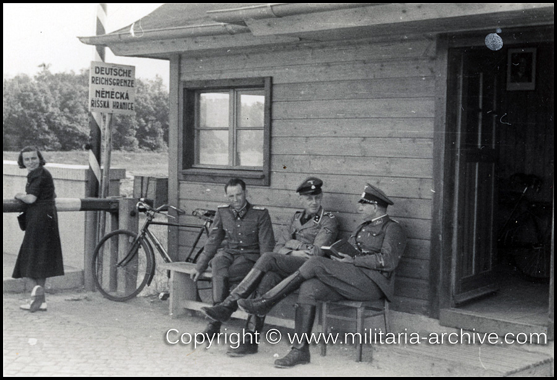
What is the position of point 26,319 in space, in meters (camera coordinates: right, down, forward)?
(-2.49, 1.28, 6.93)

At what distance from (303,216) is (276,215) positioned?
75 centimetres

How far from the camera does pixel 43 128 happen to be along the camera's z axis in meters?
16.2

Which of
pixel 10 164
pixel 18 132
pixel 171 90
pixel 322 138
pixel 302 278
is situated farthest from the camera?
pixel 18 132

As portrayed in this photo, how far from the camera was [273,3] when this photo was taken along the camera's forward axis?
5543 millimetres

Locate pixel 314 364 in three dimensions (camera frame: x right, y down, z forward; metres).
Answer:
(0.28, 1.37, 5.48)

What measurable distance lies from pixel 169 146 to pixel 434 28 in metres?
3.55

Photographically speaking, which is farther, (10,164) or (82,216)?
(10,164)

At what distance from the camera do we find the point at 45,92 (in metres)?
16.4

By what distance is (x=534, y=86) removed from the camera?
7.70m

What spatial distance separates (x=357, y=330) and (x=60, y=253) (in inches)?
139

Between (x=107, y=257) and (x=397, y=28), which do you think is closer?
(x=397, y=28)

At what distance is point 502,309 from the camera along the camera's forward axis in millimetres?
6188

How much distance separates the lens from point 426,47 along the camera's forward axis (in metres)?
5.94

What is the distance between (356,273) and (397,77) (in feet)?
5.92

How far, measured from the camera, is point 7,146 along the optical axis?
18.4 metres

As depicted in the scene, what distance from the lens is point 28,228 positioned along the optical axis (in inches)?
287

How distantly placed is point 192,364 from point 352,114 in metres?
2.68

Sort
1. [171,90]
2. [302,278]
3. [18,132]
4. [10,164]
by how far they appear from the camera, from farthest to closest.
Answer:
[18,132]
[10,164]
[171,90]
[302,278]

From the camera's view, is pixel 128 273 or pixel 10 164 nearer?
pixel 128 273

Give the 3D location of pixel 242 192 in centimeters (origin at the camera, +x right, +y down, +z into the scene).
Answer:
(-34, 2, 652)

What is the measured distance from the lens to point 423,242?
237 inches

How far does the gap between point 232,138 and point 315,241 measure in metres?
1.97
